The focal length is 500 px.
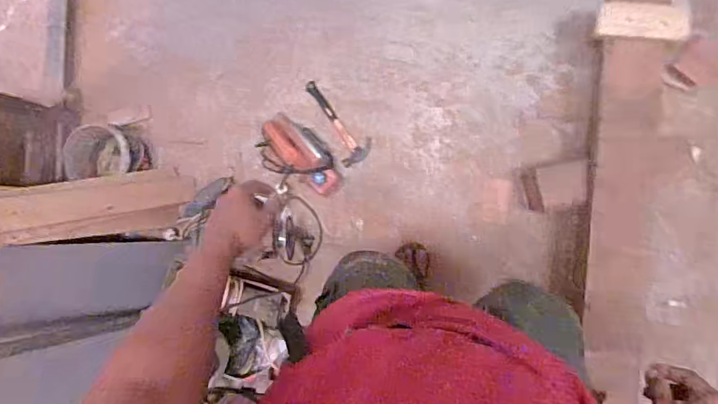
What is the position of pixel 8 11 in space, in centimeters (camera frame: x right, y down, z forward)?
(-127.4, -69.3, 172.9)

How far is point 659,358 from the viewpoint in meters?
1.437

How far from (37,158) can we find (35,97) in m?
0.339

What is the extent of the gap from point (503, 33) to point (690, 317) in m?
0.949

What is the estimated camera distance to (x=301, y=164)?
4.594ft

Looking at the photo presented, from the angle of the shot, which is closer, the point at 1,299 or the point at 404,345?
the point at 404,345

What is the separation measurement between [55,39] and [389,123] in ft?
3.997

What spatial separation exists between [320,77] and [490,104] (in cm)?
51.7

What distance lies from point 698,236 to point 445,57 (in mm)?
841

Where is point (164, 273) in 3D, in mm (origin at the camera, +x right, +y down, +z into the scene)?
(-581, 211, 1467)

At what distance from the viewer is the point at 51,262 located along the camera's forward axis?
1.215 meters

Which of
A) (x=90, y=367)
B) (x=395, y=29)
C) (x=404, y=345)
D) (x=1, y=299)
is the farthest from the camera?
(x=395, y=29)

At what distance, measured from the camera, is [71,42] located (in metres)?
1.658

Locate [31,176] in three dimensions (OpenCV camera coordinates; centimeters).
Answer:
(-100.7, -7.9, 148.4)

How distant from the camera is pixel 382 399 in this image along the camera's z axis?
1.424 ft

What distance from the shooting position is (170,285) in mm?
1468

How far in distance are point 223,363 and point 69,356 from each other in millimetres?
402

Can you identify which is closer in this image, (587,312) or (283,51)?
(587,312)

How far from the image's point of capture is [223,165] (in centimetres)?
155.7

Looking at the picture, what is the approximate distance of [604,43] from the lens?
4.116ft

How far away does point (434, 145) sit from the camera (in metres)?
1.493

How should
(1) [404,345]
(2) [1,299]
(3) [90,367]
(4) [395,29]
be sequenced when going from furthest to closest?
(4) [395,29] > (3) [90,367] > (2) [1,299] > (1) [404,345]

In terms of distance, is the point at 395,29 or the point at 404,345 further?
the point at 395,29
